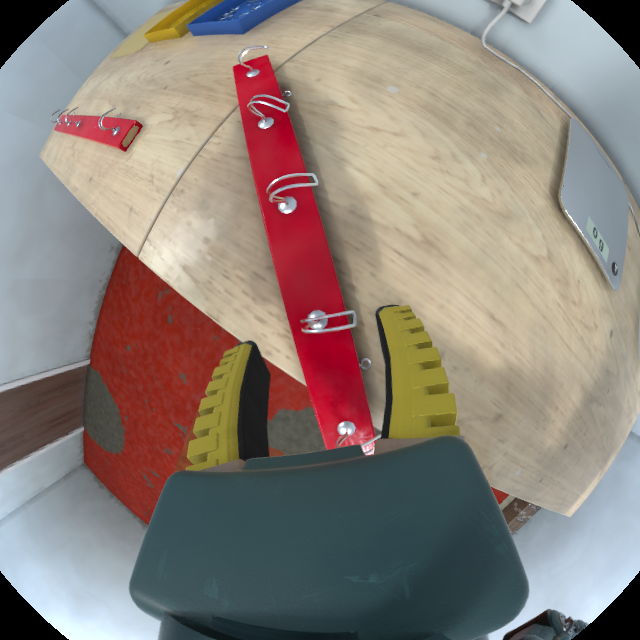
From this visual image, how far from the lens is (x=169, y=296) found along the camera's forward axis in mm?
1133

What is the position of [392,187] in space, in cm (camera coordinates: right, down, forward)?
(6.2, -11.4, 18.3)

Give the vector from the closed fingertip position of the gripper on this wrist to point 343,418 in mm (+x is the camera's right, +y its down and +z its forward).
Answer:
(19, 63, 47)

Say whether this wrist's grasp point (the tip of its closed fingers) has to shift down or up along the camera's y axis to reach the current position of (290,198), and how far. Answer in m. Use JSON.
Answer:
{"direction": "up", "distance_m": 0.110}

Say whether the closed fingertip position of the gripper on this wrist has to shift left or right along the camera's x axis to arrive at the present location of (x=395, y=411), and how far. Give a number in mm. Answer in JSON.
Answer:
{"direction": "right", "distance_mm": 23}

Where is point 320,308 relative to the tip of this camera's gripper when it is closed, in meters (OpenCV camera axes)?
(0.001, -0.025, 0.041)

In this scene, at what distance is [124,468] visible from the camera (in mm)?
1338

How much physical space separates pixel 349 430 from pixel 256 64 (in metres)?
0.389

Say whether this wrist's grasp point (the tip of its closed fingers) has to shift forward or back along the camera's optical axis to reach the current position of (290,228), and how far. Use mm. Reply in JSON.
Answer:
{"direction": "forward", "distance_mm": 37}

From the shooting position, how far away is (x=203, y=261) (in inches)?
7.99

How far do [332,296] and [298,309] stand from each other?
2.7 cm

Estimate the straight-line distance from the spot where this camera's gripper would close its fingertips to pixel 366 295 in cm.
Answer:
7.6

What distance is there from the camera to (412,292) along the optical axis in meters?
0.190

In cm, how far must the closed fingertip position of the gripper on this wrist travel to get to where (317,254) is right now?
7.5

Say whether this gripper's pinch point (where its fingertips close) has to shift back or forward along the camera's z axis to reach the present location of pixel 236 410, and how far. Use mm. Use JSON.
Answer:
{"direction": "back", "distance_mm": 52}

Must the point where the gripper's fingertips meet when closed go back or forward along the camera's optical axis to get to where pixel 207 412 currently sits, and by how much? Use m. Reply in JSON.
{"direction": "back", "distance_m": 0.049}

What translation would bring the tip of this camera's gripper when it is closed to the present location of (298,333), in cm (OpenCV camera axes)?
(-1.6, -0.7, 4.4)

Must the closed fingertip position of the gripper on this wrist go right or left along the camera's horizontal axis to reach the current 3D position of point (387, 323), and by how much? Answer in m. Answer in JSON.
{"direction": "right", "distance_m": 0.033}

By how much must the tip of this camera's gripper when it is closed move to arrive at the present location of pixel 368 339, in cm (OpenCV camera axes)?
(4.0, -0.1, 5.8)

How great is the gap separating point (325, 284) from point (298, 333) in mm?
42
